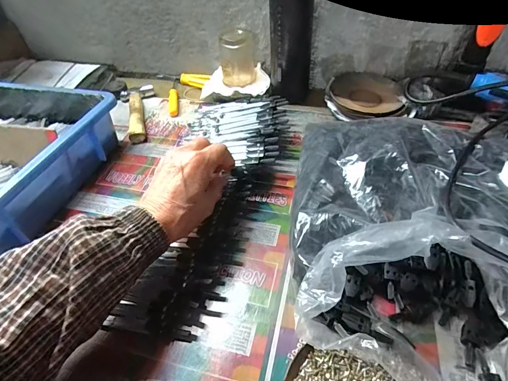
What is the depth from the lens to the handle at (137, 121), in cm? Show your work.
Edge pixels: (133, 92), (138, 143)
True size across the line of sight: about 8.6 cm
Apparent size = sqrt((138 - 133)^2 + (143 - 92)^2) = 51 px
Focal length: about 310 px
Distance from the camera = focal length * true size / apparent size = 310 * 8.6 / 51 = 52.3 cm
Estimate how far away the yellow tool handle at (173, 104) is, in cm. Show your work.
Edge pixels: (173, 88), (173, 117)
True size across the line of sight: about 5.1 cm
Apparent size = 117 - 88 = 29 px
Distance from the camera = focal length * true size / apparent size = 310 * 5.1 / 29 = 54.5 cm
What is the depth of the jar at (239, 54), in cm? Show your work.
Edge pixels: (235, 28), (241, 87)
True size across the line of sight: about 10.2 cm
Apparent size = sqrt((241 - 235)^2 + (87 - 28)^2) = 59 px
Distance from the camera = focal length * true size / apparent size = 310 * 10.2 / 59 = 53.6 cm
